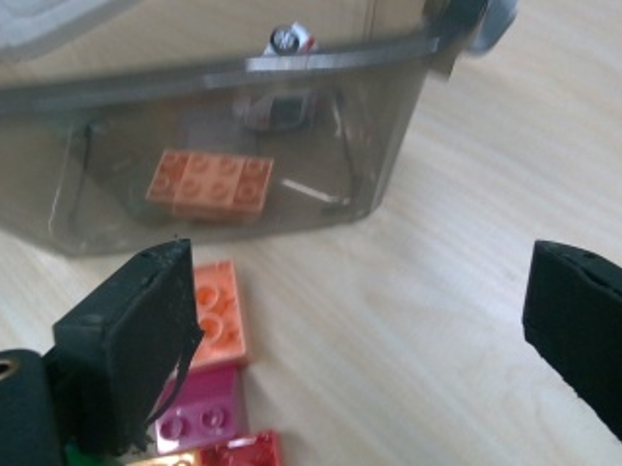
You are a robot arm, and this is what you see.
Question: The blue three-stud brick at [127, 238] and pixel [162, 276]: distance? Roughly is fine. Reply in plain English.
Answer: I can't spot any blue three-stud brick.

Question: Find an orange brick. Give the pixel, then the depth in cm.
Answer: [212, 185], 22 cm

